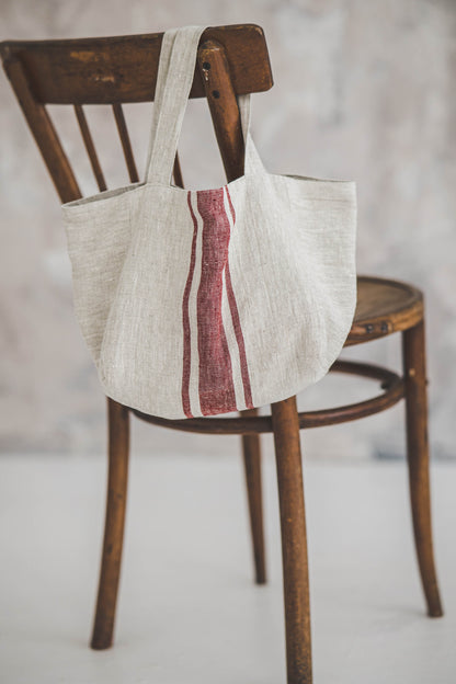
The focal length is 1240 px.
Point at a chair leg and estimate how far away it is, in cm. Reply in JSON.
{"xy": [420, 462], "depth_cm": 208.5}
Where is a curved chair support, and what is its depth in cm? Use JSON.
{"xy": [304, 418], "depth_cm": 181.7}
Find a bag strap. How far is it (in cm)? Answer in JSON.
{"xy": [178, 102], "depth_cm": 163.3}
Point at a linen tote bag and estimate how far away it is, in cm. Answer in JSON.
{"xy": [211, 273], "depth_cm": 164.7}
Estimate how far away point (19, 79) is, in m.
1.78
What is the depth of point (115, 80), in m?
1.69
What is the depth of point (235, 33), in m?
1.58
